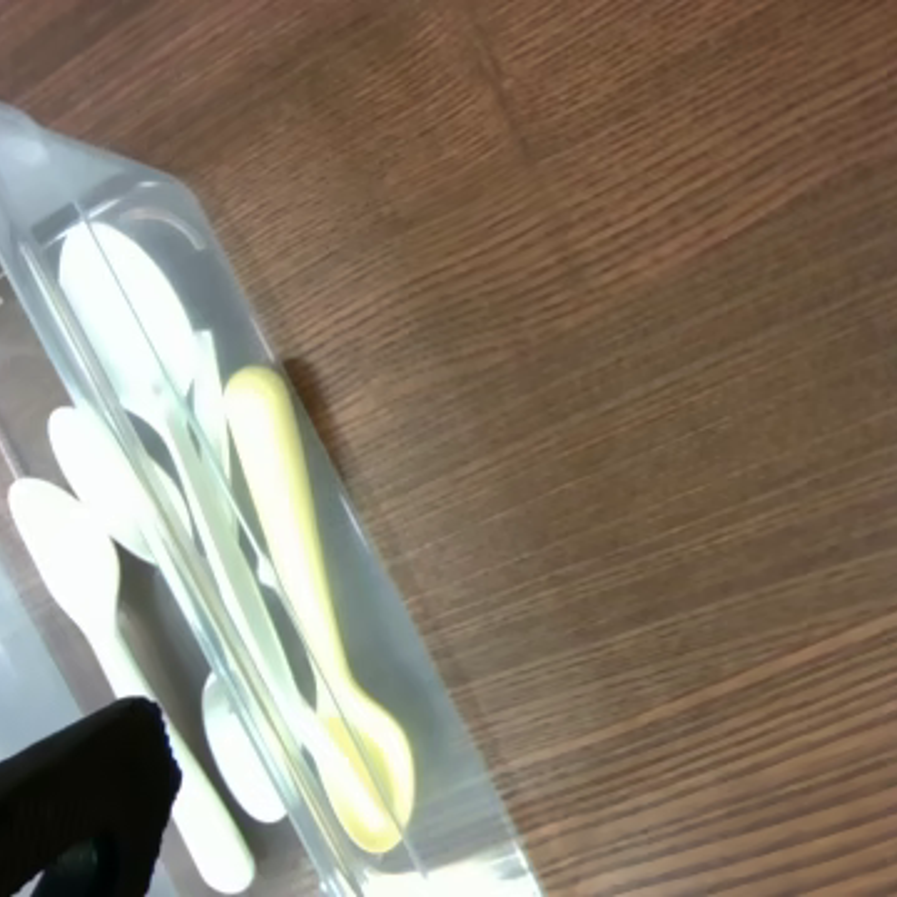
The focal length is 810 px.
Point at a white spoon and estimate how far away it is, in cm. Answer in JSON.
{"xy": [61, 534], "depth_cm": 26.4}
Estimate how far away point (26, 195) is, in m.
0.226
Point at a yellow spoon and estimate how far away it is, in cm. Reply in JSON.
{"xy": [365, 731], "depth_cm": 25.3}
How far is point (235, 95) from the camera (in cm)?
25.0
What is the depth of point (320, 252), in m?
0.252
